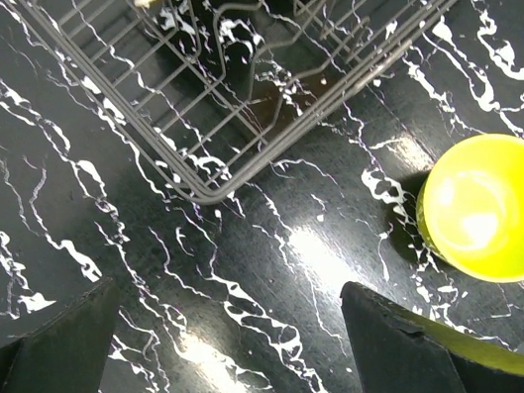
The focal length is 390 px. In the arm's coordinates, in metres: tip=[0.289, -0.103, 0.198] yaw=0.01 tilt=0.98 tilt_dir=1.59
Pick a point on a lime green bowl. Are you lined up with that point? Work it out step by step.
Lime green bowl: pixel (484, 200)
Going straight down, the gripper lands at: (236, 285)
Gap right in the image ≈ 0.215 m
Gap up in the image ≈ 0.075 m
Image right, in the arm's axes = (cos(yaw), sin(yaw)) = (cos(0.01), sin(0.01)) = (1.000, 0.010)
Image up, in the arm's axes = (-sin(yaw), cos(yaw)) = (-0.010, 1.000)
Move = gap right × image right + gap up × image up = 0.215 × (1.000, 0.010) + 0.075 × (-0.010, 1.000) = (0.214, 0.077) m
Target = tip + move = (0.289, -0.103) + (0.214, 0.077) = (0.503, -0.026) m
Distance to move = √(0.214² + 0.077²) = 0.227 m
Lined up (within 0.02 m)? 0.227 ≥ 0.02, so no
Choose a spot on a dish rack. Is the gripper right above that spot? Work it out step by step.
Dish rack: pixel (213, 83)
Going straight down, the gripper lands at: (236, 285)
Gap right in the image ≈ -0.022 m
Gap up in the image ≈ 0.183 m
Image right, in the arm's axes = (cos(yaw), sin(yaw)) = (cos(0.01), sin(0.01)) = (1.000, 0.010)
Image up, in the arm's axes = (-sin(yaw), cos(yaw)) = (-0.010, 1.000)
Move = gap right × image right + gap up × image up = -0.022 × (1.000, 0.010) + 0.183 × (-0.010, 1.000) = (-0.024, 0.183) m
Target = tip + move = (0.289, -0.103) + (-0.024, 0.183) = (0.265, 0.080) m
Distance to move = √((-0.024)² + 0.183²) = 0.185 m
Lined up (within 0.02 m)? 0.185 ≥ 0.02, so no
